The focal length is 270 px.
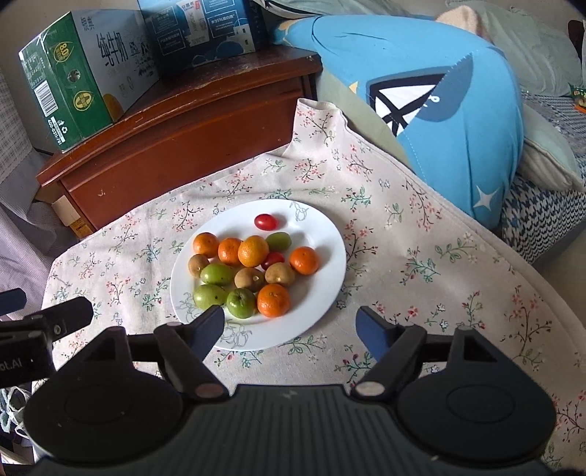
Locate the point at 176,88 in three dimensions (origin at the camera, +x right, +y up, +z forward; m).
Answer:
(-0.176, 0.247, 0.348)

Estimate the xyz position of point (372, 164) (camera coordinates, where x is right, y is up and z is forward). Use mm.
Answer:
(97, 94, 297)

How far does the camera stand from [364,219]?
330mm

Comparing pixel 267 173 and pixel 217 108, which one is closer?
pixel 217 108

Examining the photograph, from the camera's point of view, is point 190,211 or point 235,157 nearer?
point 190,211

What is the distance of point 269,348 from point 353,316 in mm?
85

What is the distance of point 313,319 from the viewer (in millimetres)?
245

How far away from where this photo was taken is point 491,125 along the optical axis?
0.141m

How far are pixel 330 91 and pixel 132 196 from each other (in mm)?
361

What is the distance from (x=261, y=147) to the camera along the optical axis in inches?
16.91

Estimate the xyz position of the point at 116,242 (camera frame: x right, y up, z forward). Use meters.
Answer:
(-0.290, 0.006, 0.394)

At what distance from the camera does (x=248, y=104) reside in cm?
36.7

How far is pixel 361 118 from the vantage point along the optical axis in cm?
29.6

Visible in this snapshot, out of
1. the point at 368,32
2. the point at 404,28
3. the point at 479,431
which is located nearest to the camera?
the point at 479,431

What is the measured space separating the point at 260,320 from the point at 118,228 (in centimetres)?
32.3

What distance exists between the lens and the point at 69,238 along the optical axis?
20.88 inches

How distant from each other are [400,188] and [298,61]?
23.7 cm

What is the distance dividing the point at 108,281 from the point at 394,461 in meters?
0.428

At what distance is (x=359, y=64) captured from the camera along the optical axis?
0.798 feet

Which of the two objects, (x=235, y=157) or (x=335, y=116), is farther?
(x=235, y=157)

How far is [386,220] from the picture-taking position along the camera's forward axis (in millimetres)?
313

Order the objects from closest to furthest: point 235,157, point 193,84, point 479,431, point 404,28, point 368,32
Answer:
point 479,431 < point 404,28 < point 368,32 < point 193,84 < point 235,157

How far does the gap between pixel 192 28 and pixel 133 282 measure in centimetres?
51.1
